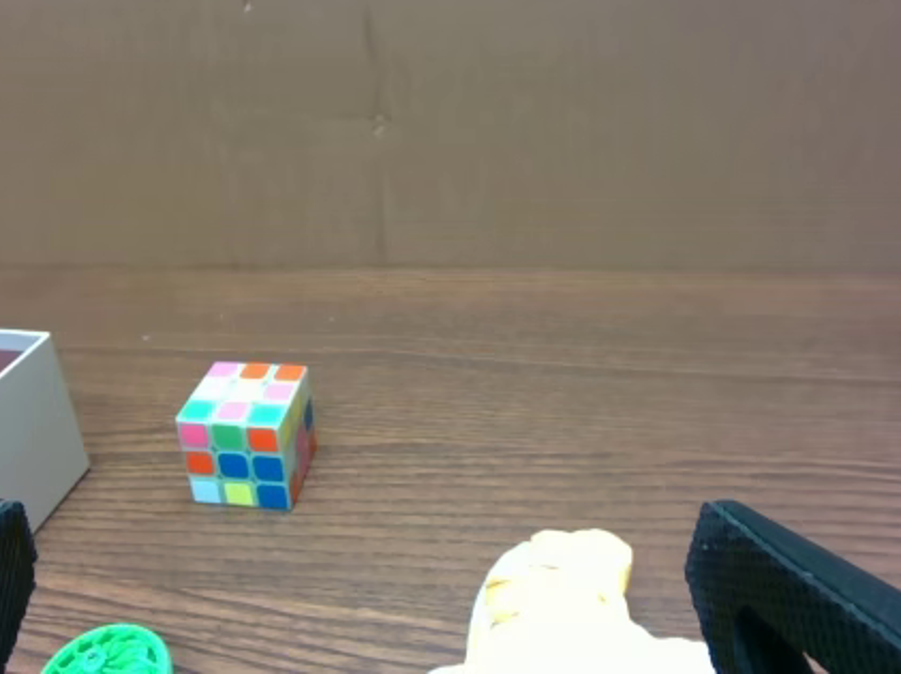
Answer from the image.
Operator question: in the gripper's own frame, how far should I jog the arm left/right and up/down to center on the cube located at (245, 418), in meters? 0.055 m left and 0.134 m down
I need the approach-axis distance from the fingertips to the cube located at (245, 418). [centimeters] 21.8 cm
